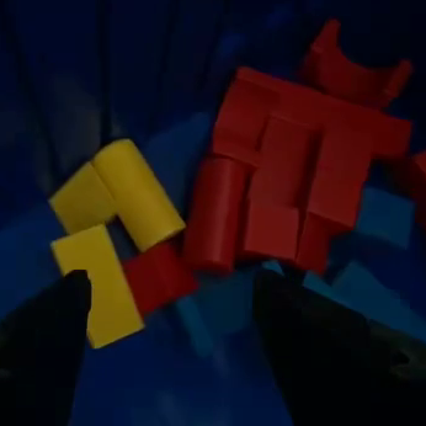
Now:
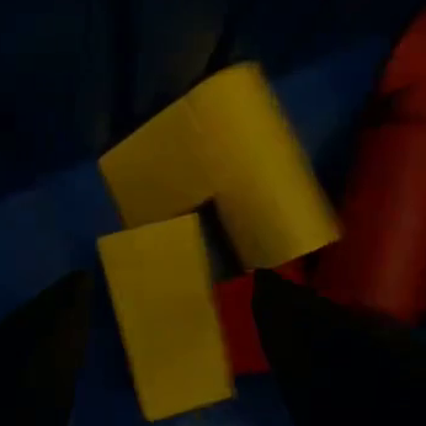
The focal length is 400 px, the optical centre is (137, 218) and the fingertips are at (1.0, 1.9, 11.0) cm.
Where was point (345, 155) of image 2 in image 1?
[194, 179]
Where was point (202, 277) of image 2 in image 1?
[114, 259]
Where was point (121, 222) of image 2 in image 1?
[65, 233]
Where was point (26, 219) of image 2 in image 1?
[9, 239]
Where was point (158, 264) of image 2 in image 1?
[87, 253]
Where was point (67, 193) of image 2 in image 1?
[31, 221]
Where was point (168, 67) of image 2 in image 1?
[76, 144]
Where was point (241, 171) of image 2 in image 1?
[127, 197]
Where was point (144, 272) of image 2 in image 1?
[80, 259]
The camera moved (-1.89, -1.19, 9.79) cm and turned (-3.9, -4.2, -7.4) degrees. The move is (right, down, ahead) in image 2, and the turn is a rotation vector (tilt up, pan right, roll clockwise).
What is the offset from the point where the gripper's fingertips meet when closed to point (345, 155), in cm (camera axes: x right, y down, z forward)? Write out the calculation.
Match in image 1: (194, 179)
Lens distortion: small
Without the rotation = (194, 179) rotated by (3.9, 4.2, 7.4) degrees = (231, 160)
Shift in x = 231 − 345 = -114 px
Pixels from centre = 231 − 137 = 94 px
Depth = (focal length × move right − pixels from centre × move ahead) ÷ shift = (400 × (-1.89) − 94 × 9.79) ÷ (-114) = (-756 − 920.26) ÷ (-114) = -1676.26 ÷ (-114) = 14.7 cm
Right of the camera = (x − centre x) × depth ÷ focal length = (345 − 137) × 14.7 ÷ 400 = 7.6 cm
Down from the camera = (y − centre y) × depth ÷ focal length = (155 − 218) × 14.7 ÷ 400 = -2.3 cm
Offset = (right, down, depth) − fingertips = (7.6, -2.3, 14.7) − (1.0, 1.9, 11.0) = (6.6, -4.2, 3.7) cm
Would closing now pinch that exact spot? no
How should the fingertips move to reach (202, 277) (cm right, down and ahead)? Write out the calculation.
Match in image 1: (114, 259)
Lens distortion: small
Without the rotation = (114, 259) rotated by (3.9, 4.2, 7.4) degrees = (140, 230)
Shift in x = 140 − 202 = -62 px
Pixels from centre = 140 − 137 = 3 px
Depth = (focal length × move right − pixels from centre × move ahead) ÷ shift = (400 × (-1.89) − 3 × 9.79) ÷ (-62) = (-756 − 29.37) ÷ (-62) = -785.37 ÷ (-62) = 12.7 cm
Right of the camera = (x − centre x) × depth ÷ focal length = (202 − 137) × 12.7 ÷ 400 = 2.1 cm
Down from the camera = (y − centre y) × depth ÷ focal length = (277 − 218) × 12.7 ÷ 400 = 1.9 cm
Offset = (right, down, depth) − fingertips = (2.1, 1.9, 12.7) − (1.0, 1.9, 11.0) = (1.1, 0.0, 1.7) cm
Would closing now pinch that exact spot? no
